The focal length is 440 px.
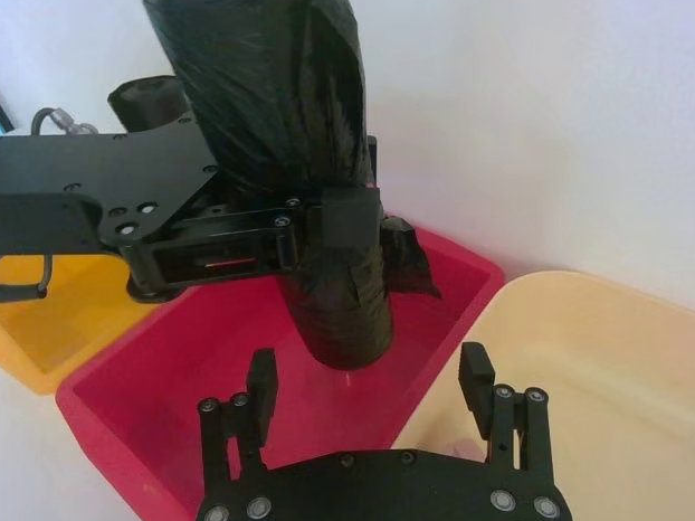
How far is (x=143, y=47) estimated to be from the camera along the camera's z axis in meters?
0.411

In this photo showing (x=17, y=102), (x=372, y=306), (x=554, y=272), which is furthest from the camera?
(x=17, y=102)

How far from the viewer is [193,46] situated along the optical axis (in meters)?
0.102

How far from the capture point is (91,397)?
0.873 ft

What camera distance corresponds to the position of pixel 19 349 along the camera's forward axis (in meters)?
0.276

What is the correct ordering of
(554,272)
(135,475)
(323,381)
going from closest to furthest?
1. (135,475)
2. (554,272)
3. (323,381)

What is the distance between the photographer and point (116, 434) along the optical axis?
0.238 meters

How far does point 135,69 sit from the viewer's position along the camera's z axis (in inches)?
17.36

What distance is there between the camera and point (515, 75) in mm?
230

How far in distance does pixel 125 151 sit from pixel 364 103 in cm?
8.9

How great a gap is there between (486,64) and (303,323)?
0.171m

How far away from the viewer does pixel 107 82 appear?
0.491 meters

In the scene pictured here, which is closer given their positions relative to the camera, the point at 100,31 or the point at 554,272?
the point at 554,272

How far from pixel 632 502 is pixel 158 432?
1.002 ft

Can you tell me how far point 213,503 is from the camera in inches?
3.95

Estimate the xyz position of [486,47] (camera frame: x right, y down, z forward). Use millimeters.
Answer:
(74, -113, 231)

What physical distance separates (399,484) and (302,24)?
108 mm

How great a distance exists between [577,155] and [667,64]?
0.193 feet

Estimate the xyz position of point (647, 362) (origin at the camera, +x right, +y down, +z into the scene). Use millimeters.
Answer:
(190, 65, 273)

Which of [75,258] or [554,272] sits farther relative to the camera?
[75,258]

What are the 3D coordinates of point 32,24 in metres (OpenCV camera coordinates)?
(-0.365, -0.274, 0.508)

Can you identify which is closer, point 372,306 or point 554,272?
point 372,306

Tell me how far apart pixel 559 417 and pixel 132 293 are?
0.277 meters
